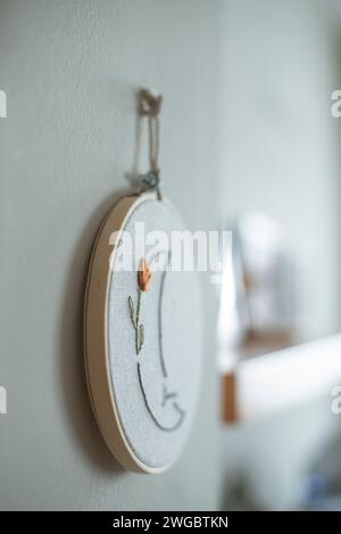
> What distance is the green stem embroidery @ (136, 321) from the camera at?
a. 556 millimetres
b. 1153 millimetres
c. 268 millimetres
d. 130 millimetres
a
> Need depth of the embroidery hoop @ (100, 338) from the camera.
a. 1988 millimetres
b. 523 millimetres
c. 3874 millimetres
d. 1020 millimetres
b
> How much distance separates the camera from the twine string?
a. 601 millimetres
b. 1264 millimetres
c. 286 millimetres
a
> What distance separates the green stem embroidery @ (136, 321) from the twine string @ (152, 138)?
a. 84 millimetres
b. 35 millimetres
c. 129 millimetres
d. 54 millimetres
c
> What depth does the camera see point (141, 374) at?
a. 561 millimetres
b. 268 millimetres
a
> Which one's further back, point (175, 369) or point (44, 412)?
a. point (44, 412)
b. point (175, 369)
b
